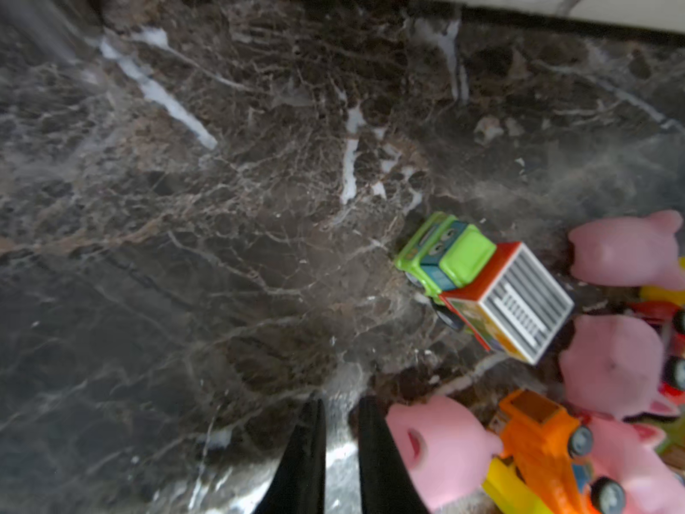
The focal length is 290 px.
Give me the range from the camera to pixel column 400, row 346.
roughly 4.9 inches

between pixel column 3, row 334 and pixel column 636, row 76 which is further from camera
pixel column 636, row 76

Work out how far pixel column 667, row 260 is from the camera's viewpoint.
roughly 5.1 inches

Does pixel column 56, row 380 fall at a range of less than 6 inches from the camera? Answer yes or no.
yes

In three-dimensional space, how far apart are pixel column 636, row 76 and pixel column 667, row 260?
roughly 4.1 inches

